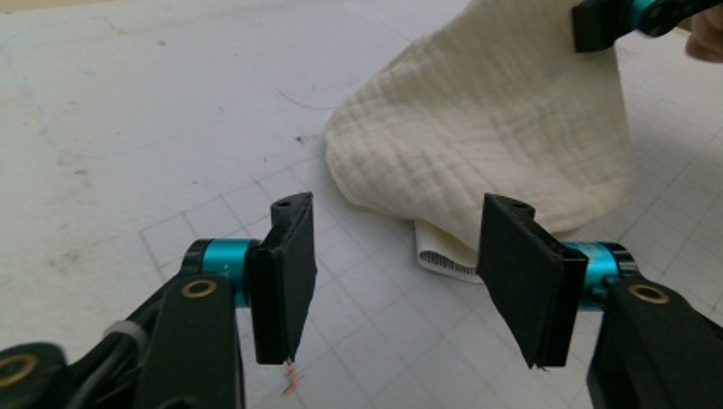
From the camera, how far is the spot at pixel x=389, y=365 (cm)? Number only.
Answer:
14
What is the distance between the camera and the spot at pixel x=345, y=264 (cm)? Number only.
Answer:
17
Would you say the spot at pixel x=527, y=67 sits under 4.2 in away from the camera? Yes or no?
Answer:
No
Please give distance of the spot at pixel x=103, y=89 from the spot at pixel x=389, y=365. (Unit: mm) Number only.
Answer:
242
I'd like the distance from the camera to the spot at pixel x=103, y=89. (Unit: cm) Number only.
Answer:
24
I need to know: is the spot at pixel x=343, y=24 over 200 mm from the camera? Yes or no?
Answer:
Yes
